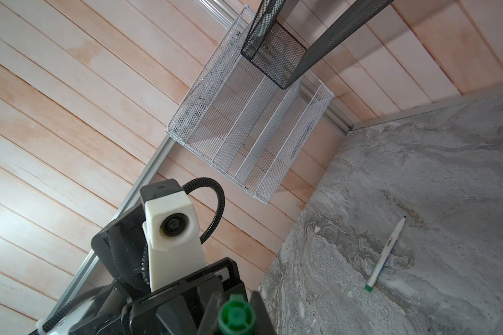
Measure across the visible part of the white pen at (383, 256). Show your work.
True size ~ 13.0 cm
Edges: (367, 290), (403, 216)
Apparent size = sqrt((403 - 367)**2 + (290 - 216)**2) = 82 px
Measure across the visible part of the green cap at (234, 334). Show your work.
True size ~ 1.0 cm
Edges: (219, 334), (252, 334)
Apparent size = 252 - 219 = 33 px
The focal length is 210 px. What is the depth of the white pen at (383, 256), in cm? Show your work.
Depth = focal length * true size / apparent size = 210 * 13.0 / 82 = 33.3 cm
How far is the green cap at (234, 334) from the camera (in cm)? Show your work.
Depth = focal length * true size / apparent size = 210 * 1.0 / 33 = 6.4 cm
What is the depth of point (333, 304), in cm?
37.9
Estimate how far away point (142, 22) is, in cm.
56.5
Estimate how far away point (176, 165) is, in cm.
61.1
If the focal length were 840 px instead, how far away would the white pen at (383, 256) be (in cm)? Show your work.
Depth = focal length * true size / apparent size = 840 * 13.0 / 82 = 133.2 cm
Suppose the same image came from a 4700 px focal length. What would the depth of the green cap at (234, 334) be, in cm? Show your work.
Depth = focal length * true size / apparent size = 4700 * 1.0 / 33 = 142.4 cm
